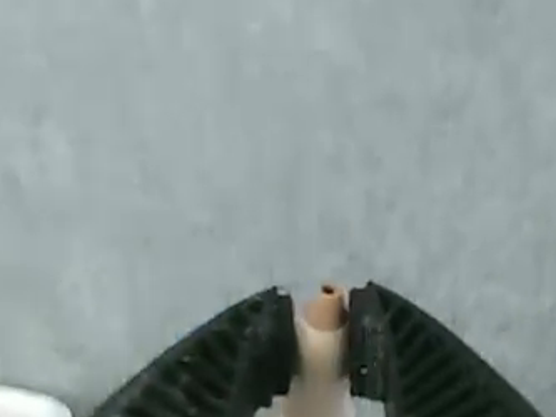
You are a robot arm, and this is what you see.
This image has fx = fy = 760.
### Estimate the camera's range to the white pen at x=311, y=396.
approx. 13.7 centimetres

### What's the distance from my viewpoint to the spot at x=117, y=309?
approx. 30.2 centimetres

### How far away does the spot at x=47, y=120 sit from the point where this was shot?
approx. 32.4 centimetres

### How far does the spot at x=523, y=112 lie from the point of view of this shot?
approx. 31.3 centimetres

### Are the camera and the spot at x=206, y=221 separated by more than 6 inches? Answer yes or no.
yes

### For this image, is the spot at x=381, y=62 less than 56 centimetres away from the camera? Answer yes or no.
yes

